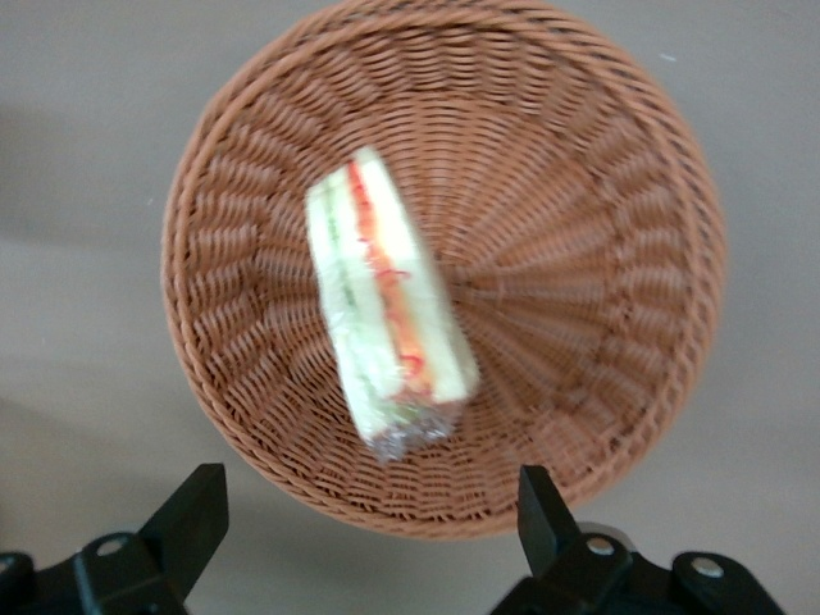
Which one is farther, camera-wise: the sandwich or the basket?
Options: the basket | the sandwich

the basket

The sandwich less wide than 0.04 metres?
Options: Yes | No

No

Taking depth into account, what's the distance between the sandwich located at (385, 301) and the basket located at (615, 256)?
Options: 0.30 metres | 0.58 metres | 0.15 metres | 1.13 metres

0.15 metres

